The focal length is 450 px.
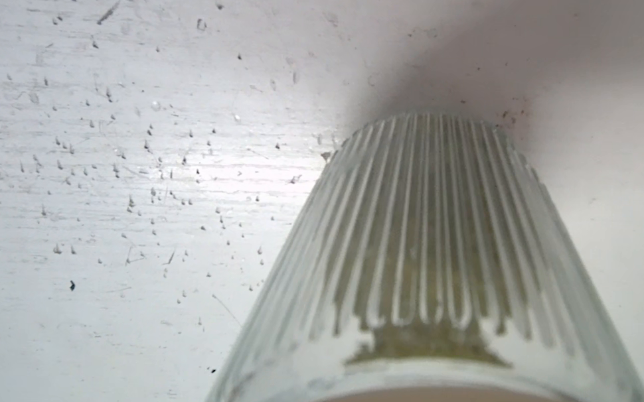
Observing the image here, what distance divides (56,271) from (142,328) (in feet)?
0.140

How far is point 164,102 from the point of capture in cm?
18.3

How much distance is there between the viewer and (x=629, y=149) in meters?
0.150

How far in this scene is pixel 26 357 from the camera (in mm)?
258

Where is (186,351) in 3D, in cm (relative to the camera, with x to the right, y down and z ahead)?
(-6.1, 6.6, 23.8)

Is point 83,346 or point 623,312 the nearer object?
point 623,312

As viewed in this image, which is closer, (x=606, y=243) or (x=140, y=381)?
(x=606, y=243)

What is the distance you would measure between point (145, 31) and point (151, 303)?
11.5cm

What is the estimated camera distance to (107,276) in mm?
226

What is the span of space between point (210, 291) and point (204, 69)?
0.094 metres

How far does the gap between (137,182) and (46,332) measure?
9.6 cm

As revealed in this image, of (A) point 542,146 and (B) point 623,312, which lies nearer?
(A) point 542,146

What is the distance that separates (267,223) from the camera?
198 mm

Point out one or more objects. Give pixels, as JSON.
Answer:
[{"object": "ribbed glass jar", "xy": [424, 229]}]

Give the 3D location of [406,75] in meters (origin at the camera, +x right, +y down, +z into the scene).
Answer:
(0.032, -0.043, 0.158)

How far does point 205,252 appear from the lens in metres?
0.210

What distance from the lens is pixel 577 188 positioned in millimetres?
161

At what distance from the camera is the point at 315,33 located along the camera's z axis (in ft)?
0.522
